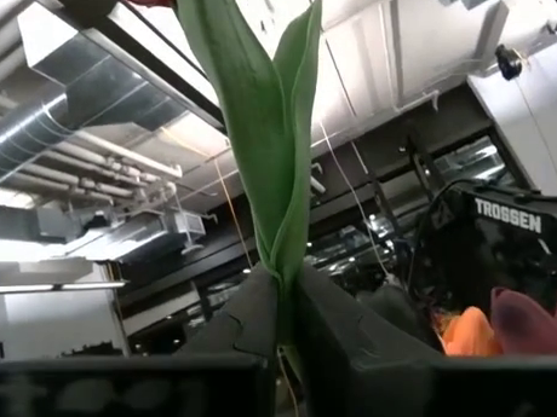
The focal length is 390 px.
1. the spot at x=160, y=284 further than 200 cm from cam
Yes.
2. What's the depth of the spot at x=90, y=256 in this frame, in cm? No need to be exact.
Approx. 440 cm.
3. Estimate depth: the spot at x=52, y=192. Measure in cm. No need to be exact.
Approx. 340 cm.
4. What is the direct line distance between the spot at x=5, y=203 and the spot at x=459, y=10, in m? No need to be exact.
Approx. 4.30 m.
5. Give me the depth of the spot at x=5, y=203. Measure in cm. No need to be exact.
Approx. 329 cm.
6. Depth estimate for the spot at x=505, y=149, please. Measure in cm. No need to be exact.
Approx. 432 cm.
